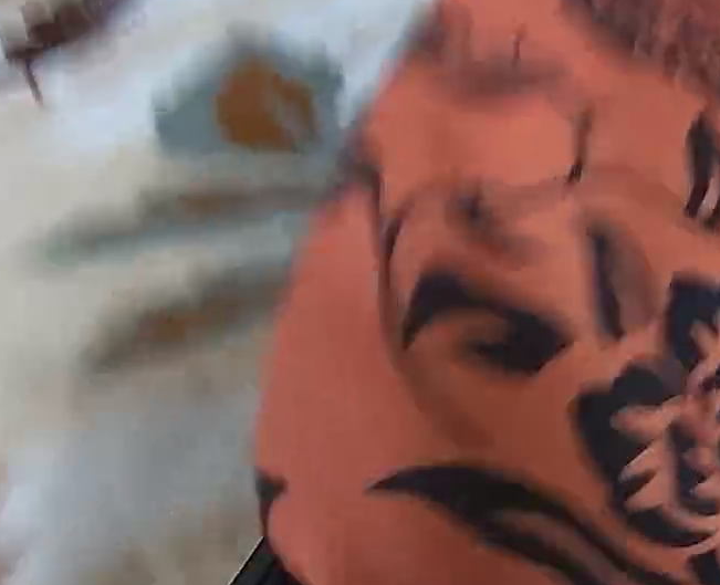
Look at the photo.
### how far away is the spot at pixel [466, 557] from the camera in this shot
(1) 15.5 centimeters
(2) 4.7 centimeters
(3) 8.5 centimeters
(3)

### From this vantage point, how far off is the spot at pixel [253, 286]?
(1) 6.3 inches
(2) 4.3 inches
(1)

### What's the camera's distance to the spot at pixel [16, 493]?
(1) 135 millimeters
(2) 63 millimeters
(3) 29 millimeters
(1)

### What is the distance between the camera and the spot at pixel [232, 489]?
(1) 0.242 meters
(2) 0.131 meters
(2)

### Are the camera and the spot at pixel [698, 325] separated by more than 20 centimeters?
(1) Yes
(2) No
(2)

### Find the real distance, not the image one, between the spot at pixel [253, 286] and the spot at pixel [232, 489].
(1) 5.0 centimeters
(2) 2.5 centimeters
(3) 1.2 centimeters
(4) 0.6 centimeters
(1)

